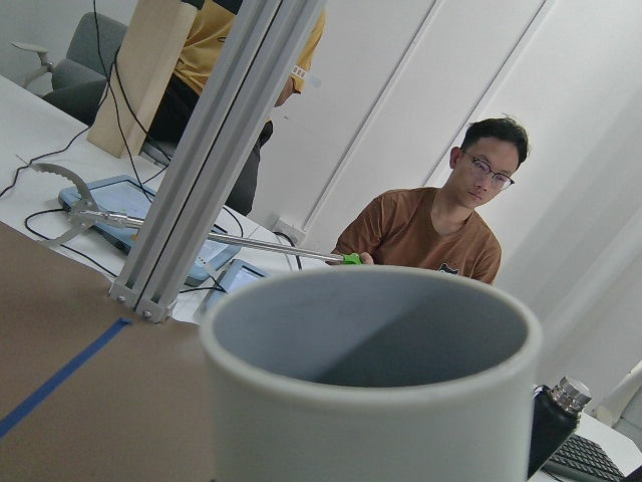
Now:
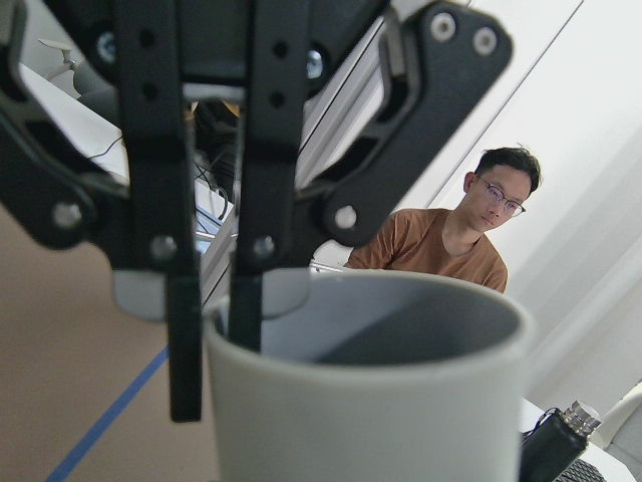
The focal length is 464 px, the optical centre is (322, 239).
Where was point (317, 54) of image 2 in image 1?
out of view
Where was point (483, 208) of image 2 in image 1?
[469, 183]
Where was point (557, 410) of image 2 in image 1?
[545, 387]
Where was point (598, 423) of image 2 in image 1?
[588, 399]
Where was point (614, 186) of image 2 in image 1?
[612, 154]
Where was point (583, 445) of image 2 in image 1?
[573, 423]
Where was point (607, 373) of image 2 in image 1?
[615, 346]
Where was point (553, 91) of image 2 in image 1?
[543, 60]
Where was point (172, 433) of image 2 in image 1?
[88, 436]
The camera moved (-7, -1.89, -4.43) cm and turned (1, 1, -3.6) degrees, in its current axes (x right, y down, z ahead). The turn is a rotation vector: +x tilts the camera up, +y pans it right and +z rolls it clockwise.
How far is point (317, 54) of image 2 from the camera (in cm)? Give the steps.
Match in image 1: out of view, so can't triangulate
Estimated depth ≈ 10.0 cm
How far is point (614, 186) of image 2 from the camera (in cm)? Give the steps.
Match in image 1: (612, 154)
Lens distortion: small
Without the rotation = (612, 154) rotated by (-1, -1, 3.6) degrees = (605, 181)
Shift in x = 605 - 614 = -9 px, too small to triangulate
Estimated depth ≈ 232.5 cm
